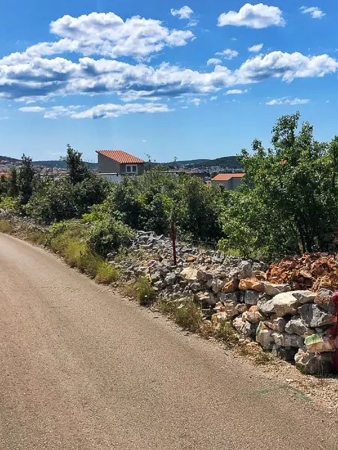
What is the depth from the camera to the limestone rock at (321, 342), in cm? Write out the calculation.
Edges: (303, 343), (334, 343)
True size across the view ≈ 38.5 cm
Apparent size = 334 − 303 = 31 px
Focal length ≈ 480 px
Depth = focal length × true size ÷ apparent size = 480 × 38.5 ÷ 31 = 596.1 cm
